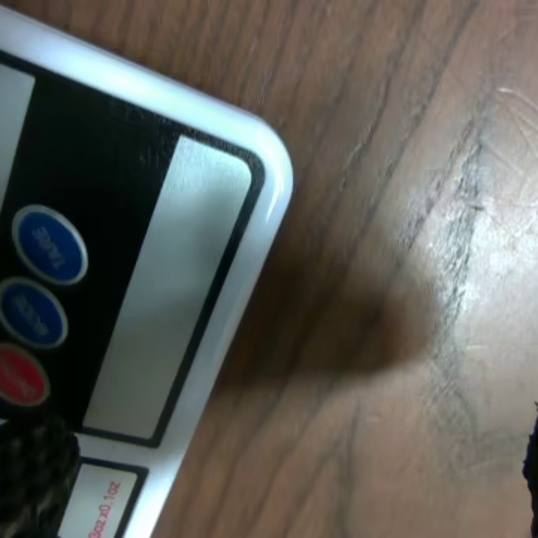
(1) What translation, sideways and vertical only, points the jaws at the scale at (59, 193)? Use a full sentence.
Solution: The planar move that aligns the end effector with the scale at (59, 193) is 4.1 centimeters left and 4.7 centimeters up.
(2) Find the depth of the scale at (59, 193). Use a full sentence.
Solution: The distance from the camera to the scale at (59, 193) is 8.3 centimeters.
